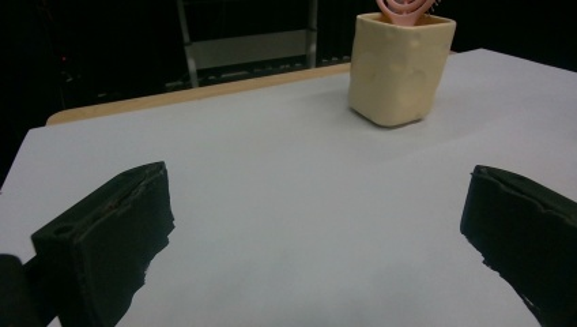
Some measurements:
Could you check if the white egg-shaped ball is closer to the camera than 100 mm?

Not in this picture

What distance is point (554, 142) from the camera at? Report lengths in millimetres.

318

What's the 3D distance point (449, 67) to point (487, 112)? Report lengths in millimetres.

182

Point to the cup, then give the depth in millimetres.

(400, 66), 296 mm

